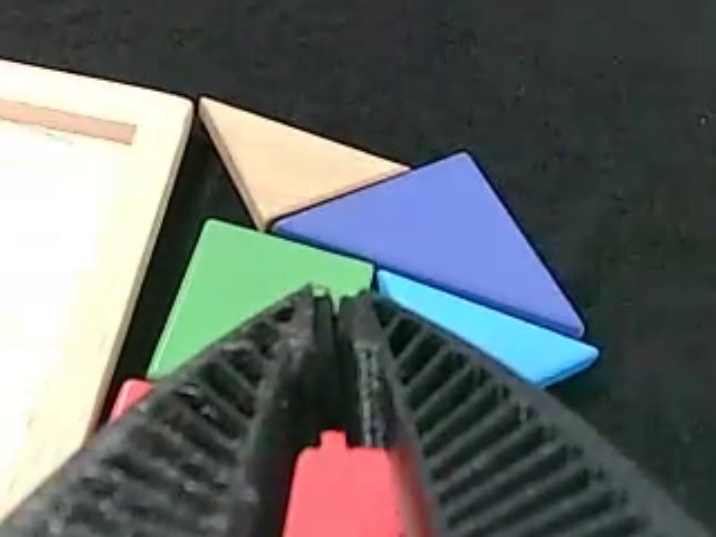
Input: What's the z-distance of the point at (x=625, y=261) from the camera? Use a full sentence.
Output: Measured from the camera, the point at (x=625, y=261) is 22.6 cm away.
Input: How far into the scene is the point at (x=219, y=76), counting from the camera? Answer in a sentence.
Output: The distance from the camera to the point at (x=219, y=76) comes out to 23.2 cm.
Input: what's the real distance the green square at pixel (x=242, y=293) to the point at (x=601, y=386)
Use a full sentence.
Output: From the green square at pixel (x=242, y=293) to the point at (x=601, y=386) it is 7.6 cm.
Input: How far does the point at (x=610, y=498) sit from the point at (x=219, y=76)? Use a full sentence.
Output: The distance of the point at (x=219, y=76) from the point at (x=610, y=498) is about 16.1 cm.
Input: If you measured straight from the point at (x=692, y=241) to the point at (x=380, y=206) with a ruler, what would you get? Use a full sentence.
Output: The segment joining the point at (x=692, y=241) and the point at (x=380, y=206) has a length of 7.4 cm.
Input: Compute the depth of the green square at pixel (x=242, y=293) in camera coordinates. Use a full sentence.
Output: The distance from the camera to the green square at pixel (x=242, y=293) comes out to 20.1 cm.
Input: What distance is the point at (x=610, y=498) from the camera at? Use a full sentence.
Output: The distance between the lens and the point at (x=610, y=498) is 9.5 cm.
Input: which is nearer, the point at (x=380, y=206) or the point at (x=502, y=506)
Use a full sentence.
Output: Between the point at (x=380, y=206) and the point at (x=502, y=506), the one more in the foreground is the point at (x=502, y=506).
